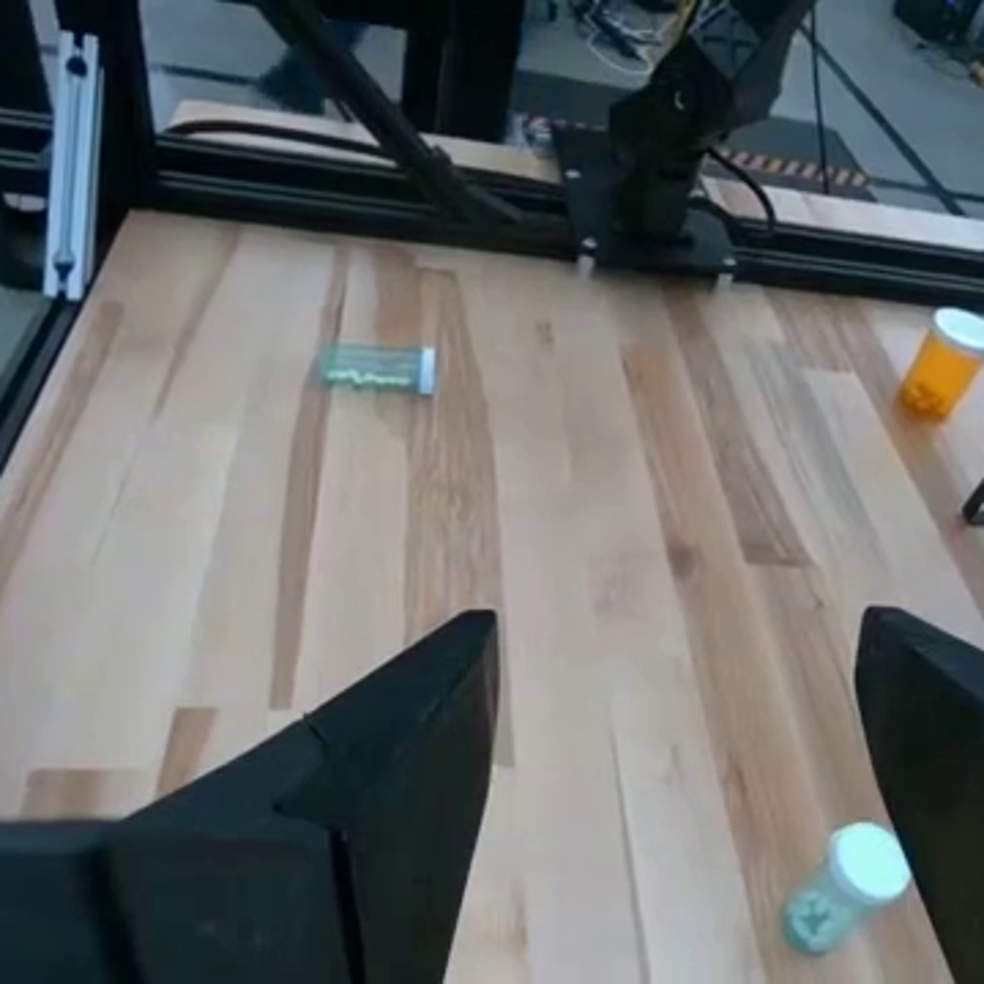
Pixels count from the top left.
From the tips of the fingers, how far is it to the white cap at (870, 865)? 9 inches
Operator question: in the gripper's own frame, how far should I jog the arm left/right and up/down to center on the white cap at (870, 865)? right 3 inches / down 6 inches
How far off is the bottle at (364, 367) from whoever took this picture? 20 inches
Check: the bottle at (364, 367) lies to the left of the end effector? yes
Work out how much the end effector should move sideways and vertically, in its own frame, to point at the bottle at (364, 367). left 6 inches / down 2 inches
